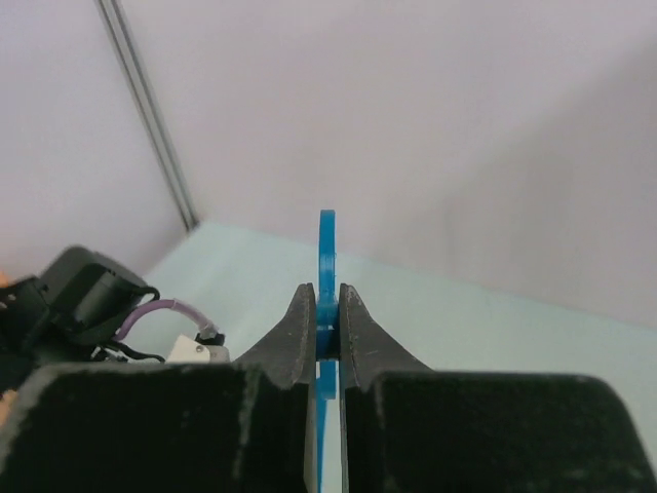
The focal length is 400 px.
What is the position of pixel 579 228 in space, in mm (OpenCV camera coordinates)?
(376, -31, 607)

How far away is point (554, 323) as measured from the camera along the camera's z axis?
0.677m

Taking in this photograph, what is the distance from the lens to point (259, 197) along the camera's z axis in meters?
0.867

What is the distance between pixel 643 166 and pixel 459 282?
0.341 meters

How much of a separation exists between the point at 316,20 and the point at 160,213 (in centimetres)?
56.7

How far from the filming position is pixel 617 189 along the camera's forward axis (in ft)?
1.803

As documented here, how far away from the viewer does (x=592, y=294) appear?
0.666 meters

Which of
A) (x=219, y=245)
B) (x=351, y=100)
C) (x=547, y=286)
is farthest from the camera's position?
(x=219, y=245)

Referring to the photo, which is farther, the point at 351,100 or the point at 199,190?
the point at 199,190

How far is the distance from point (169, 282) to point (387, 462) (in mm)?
876

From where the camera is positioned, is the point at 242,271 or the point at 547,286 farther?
the point at 242,271

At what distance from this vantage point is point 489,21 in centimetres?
49.2

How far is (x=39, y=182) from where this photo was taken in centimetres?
67.3

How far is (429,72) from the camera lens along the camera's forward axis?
0.560 m

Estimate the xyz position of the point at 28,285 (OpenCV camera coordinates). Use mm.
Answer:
(-236, 28, 307)

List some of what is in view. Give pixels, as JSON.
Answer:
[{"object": "brush", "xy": [326, 257]}]

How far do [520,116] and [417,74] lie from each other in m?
0.155

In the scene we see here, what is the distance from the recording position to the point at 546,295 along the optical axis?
2.321ft
